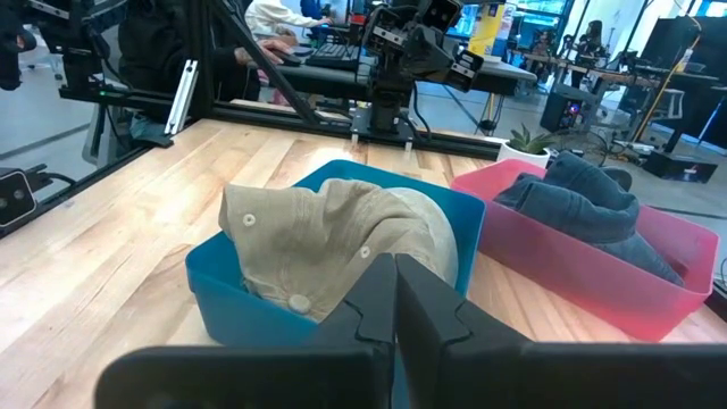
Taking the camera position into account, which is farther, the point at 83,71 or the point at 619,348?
the point at 83,71

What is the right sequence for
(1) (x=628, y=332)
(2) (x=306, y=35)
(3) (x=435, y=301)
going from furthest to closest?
(2) (x=306, y=35) > (1) (x=628, y=332) > (3) (x=435, y=301)

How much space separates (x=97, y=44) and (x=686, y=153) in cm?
499.2

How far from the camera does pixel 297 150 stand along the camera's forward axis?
64.5 cm

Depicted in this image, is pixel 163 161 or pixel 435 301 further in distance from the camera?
pixel 163 161

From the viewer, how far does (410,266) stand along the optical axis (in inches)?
3.72

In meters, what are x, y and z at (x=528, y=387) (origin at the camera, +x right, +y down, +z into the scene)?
(0.018, 0.019, 0.039)

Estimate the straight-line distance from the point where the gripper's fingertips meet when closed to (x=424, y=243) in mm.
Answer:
146

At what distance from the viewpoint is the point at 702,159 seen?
3.70 m

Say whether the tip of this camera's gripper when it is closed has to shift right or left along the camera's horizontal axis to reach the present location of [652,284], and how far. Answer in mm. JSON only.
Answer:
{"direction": "right", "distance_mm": 239}

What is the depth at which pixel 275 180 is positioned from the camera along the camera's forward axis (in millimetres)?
527

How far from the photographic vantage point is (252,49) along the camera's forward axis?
0.66 m

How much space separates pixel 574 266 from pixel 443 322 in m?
0.35

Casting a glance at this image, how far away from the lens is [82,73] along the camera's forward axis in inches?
28.88

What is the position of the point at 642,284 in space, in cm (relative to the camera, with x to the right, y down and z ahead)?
(24.5, 6.8, 31.8)

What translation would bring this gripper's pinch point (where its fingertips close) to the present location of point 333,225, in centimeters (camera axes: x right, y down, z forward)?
(-3.2, -0.4, 17.0)

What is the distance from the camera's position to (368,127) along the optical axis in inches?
29.02

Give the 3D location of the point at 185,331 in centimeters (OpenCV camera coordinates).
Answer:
(-13.2, 9.3, 27.4)

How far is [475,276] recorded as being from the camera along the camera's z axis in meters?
0.39

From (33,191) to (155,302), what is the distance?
0.20 metres

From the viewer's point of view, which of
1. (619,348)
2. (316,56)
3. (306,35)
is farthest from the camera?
(306,35)

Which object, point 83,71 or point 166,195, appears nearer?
point 166,195

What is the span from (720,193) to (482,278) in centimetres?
448.2

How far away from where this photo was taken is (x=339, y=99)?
1.00 meters

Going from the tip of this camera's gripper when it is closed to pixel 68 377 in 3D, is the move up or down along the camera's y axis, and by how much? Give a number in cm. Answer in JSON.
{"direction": "down", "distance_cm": 9.0}

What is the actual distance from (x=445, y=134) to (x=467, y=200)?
0.46m

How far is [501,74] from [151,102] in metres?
0.84
